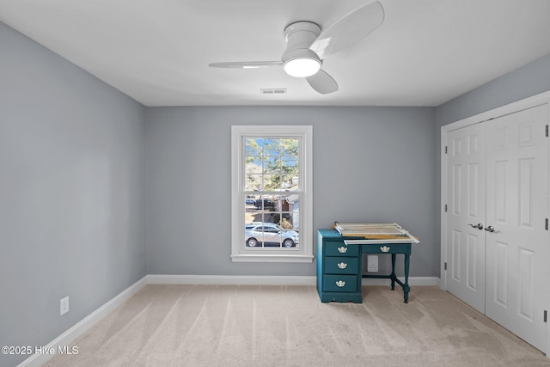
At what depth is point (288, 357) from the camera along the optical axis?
7.55ft

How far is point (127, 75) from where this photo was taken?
109 inches

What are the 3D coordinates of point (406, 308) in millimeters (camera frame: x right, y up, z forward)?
(1449, -1388, 3150)

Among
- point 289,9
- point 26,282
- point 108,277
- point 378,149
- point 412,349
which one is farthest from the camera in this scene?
point 378,149

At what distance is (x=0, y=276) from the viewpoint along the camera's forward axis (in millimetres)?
1854

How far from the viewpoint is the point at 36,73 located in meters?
2.12

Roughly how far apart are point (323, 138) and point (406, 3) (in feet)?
7.51

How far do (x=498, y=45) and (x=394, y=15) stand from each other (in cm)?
101

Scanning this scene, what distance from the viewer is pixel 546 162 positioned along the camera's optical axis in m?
2.33

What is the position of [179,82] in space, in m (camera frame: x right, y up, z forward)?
(-0.99, 1.04, 2.93)

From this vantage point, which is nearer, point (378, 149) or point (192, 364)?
point (192, 364)

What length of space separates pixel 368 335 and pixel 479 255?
154cm

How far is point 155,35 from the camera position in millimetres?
1993

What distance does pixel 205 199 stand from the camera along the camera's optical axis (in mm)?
3908

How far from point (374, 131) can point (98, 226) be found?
349cm

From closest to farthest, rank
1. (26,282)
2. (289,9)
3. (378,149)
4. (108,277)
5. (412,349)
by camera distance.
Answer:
(289,9)
(26,282)
(412,349)
(108,277)
(378,149)

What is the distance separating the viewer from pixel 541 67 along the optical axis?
2332mm

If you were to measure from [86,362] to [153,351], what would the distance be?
485 mm

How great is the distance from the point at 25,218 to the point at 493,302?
418 centimetres

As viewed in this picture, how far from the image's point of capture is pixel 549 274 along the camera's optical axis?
2.31m

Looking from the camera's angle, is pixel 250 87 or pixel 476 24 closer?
pixel 476 24

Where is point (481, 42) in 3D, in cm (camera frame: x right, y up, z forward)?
(152, 103, 209)

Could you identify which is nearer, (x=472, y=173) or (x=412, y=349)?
(x=412, y=349)
